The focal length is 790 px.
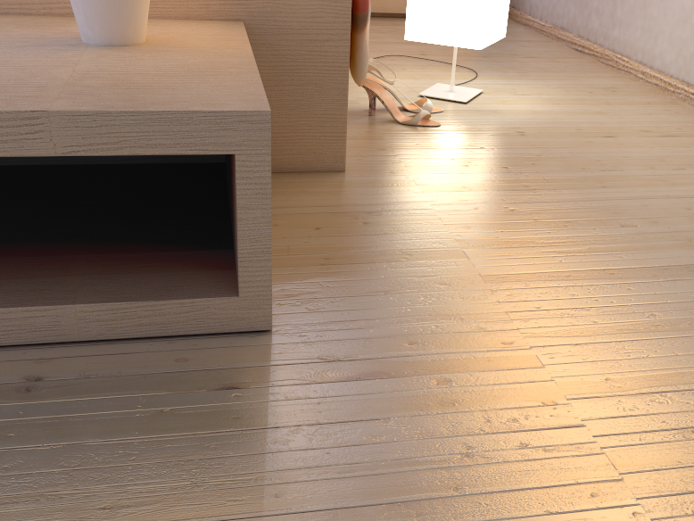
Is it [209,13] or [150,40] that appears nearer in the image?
[150,40]

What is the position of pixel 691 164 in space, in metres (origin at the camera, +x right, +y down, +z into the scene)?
(0.81, -0.23, 1.83)

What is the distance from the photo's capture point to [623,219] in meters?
1.50

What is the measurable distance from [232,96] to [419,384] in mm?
429

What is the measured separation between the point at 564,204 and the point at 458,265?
0.39 metres

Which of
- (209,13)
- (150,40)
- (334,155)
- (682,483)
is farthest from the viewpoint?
(334,155)

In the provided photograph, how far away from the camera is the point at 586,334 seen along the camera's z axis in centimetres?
110

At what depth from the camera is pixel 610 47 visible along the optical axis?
288 centimetres

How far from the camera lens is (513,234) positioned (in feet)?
4.64

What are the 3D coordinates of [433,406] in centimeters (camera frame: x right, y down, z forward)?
(10, 17, 94)

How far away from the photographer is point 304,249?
52.1 inches

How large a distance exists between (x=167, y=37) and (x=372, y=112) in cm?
84

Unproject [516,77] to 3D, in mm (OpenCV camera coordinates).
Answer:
(563, -610, 2611)

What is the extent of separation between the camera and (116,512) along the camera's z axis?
0.77m

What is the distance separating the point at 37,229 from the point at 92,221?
0.08 m

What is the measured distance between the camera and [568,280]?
4.11 ft

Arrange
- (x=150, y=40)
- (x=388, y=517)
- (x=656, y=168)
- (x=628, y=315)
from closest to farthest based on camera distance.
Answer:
(x=388, y=517)
(x=628, y=315)
(x=150, y=40)
(x=656, y=168)

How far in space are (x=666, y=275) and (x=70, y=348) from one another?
92cm

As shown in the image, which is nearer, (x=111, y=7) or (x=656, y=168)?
(x=111, y=7)

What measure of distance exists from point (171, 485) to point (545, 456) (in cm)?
40

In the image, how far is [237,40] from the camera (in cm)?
134

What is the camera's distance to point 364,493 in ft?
2.62

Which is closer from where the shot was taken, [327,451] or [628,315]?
[327,451]
